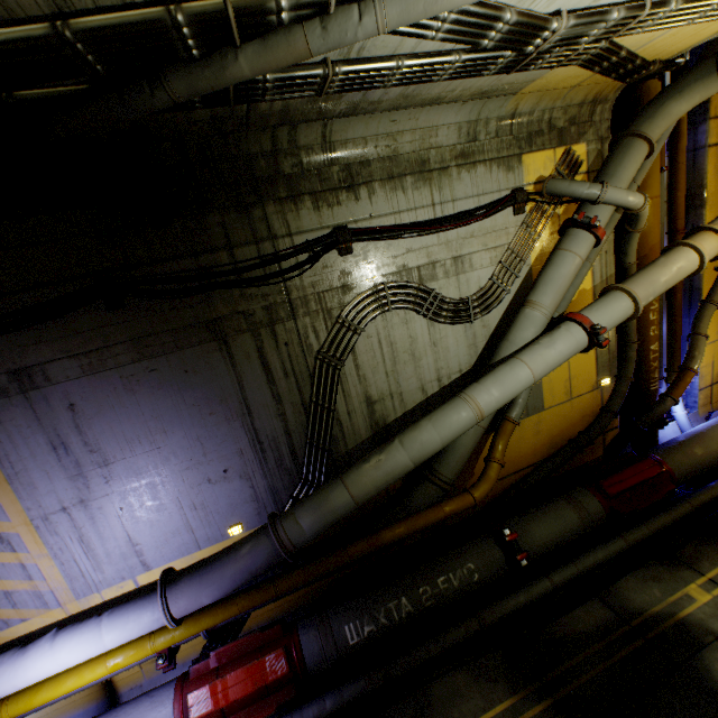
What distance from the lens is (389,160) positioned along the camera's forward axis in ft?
16.6

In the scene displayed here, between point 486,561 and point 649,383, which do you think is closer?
point 486,561

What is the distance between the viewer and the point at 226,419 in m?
5.07

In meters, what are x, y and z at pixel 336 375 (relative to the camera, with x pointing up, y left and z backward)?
(-0.24, 0.34, -5.36)

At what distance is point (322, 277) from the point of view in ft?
16.7

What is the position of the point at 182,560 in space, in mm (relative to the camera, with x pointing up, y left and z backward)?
(-2965, 2601, -5285)

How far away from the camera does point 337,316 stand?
208 inches

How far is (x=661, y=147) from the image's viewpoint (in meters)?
6.00

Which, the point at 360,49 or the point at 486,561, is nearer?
the point at 360,49

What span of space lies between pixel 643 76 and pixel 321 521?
7654mm

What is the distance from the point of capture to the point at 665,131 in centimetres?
595

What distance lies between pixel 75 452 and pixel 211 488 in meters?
1.74

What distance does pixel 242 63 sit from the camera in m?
2.40

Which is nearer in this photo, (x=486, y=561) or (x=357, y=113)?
(x=357, y=113)

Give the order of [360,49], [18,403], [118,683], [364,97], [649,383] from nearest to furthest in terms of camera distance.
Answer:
[360,49] → [364,97] → [18,403] → [118,683] → [649,383]

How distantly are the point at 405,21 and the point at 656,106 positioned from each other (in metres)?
5.39

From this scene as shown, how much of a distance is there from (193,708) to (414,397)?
4977mm

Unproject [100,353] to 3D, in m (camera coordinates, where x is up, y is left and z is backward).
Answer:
(0.06, 3.20, -4.45)

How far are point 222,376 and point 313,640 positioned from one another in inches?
151

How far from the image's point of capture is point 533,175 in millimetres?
5809

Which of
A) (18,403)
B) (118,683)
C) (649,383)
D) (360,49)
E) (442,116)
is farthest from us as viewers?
(649,383)

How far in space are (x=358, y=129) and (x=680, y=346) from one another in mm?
8100

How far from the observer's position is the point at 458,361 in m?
6.07
